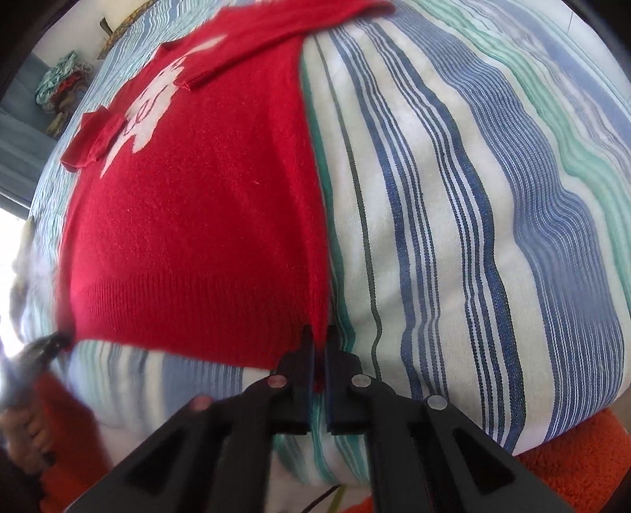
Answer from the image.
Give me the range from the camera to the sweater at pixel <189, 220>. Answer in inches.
approx. 4.7 inches
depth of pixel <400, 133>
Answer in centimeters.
approx. 10.1 centimeters
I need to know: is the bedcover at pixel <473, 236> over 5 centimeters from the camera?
yes
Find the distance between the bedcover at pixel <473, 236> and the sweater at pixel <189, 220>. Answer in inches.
approx. 5.5 inches
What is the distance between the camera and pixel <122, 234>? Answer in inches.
approx. 5.2 inches
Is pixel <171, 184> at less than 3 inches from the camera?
no
